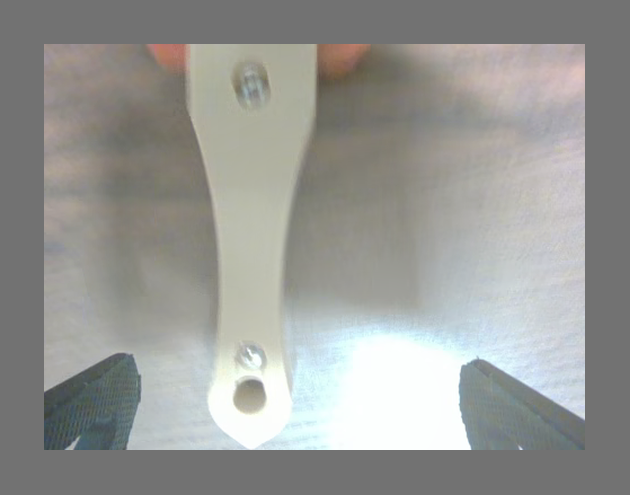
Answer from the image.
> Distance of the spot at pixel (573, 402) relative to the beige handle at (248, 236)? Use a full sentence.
The 3D distance between the beige handle at (248, 236) and the spot at pixel (573, 402) comes to 0.122 m.
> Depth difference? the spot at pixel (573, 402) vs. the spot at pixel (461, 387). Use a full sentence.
From the viewpoint, the spot at pixel (573, 402) is farther than the spot at pixel (461, 387) by approximately 0.029 m.
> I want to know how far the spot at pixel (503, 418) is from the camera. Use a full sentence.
The estimated depth of the spot at pixel (503, 418) from the camera is 0.078 m.
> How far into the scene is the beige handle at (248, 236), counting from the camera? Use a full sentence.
The range from the camera to the beige handle at (248, 236) is 0.102 m.
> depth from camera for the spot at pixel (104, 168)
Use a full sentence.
From the look of it, the spot at pixel (104, 168) is 0.116 m from the camera.
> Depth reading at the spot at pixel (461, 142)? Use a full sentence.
The spot at pixel (461, 142) lies at roughly 0.114 m from the camera.
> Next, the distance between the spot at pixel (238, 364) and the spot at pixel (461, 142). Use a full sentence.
Measured point to point, the spot at pixel (238, 364) and the spot at pixel (461, 142) are 0.096 m apart.
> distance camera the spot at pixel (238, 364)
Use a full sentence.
The distance from the camera to the spot at pixel (238, 364) comes out to 0.108 m.
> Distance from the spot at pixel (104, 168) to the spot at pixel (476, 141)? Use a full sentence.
distance from the spot at pixel (476, 141) to the spot at pixel (104, 168) is roughly 0.118 m
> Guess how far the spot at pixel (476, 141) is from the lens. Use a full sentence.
The camera sees the spot at pixel (476, 141) at a depth of 0.114 m.
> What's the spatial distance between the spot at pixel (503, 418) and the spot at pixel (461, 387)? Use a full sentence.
The actual distance between the spot at pixel (503, 418) and the spot at pixel (461, 387) is close to 0.019 m.
